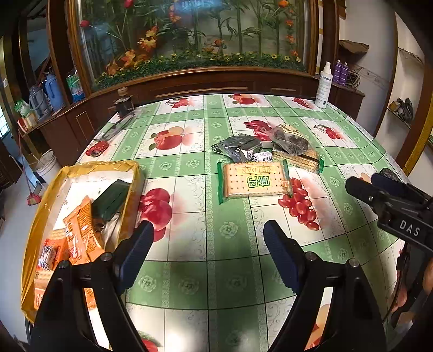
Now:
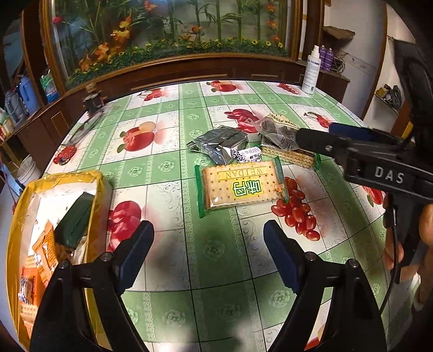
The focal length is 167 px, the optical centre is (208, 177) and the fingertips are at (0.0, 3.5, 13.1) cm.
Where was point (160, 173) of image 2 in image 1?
[187, 168]
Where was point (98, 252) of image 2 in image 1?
[129, 226]
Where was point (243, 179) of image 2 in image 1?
[256, 174]
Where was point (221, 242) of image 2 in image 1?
[235, 224]
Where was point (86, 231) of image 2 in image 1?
[120, 209]
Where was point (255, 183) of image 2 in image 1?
[265, 178]
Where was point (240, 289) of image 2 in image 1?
[248, 263]
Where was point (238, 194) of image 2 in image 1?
[250, 186]
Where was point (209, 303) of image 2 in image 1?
[221, 273]
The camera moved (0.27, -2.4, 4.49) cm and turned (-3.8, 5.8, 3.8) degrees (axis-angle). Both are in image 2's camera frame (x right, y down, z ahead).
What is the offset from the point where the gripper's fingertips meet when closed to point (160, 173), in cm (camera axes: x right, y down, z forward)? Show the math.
In image 1: (187, 168)
Lens distortion: small
With the camera's turn undone = (187, 168) rotated by (3.8, -5.8, -3.8) degrees = (168, 159)
Shift in y = 159 - 173 = -14 px
Pixels from centre = 159 - 177 = -18 px
Depth = (focal length · move down - pixels from centre · move ahead) / shift = (167 · (-2.4) - (-18) · 4.49) / (-14) = (-400.8 - (-80.82)) / (-14) = -319.98 / (-14) = 22.9 cm
Right of the camera = (x - centre x) · depth / focal length = (160 - 208) · 22.9 / 167 = -6.6 cm
Down from the camera = (y - centre y) · depth / focal length = (173 - 177) · 22.9 / 167 = -0.5 cm
Offset = (right, down, depth) - fingertips = (-6.6, -0.5, 22.9) - (0.0, 3.5, 13.1) = (-6.6, -4.0, 9.8) cm
Between the fingers? no
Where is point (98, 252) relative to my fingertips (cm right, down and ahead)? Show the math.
In image 1: (129, 226)
Lens distortion: too large to triangulate
Depth by eye ≈ 13.6 cm
Right of the camera ≈ -11.6 cm
Down from the camera ≈ 8.0 cm
Offset = (right, down, depth) - fingertips = (-11.6, 8.0, 13.6) - (0.0, 3.5, 13.1) = (-11.6, 4.5, 0.5) cm
Between the fingers? no
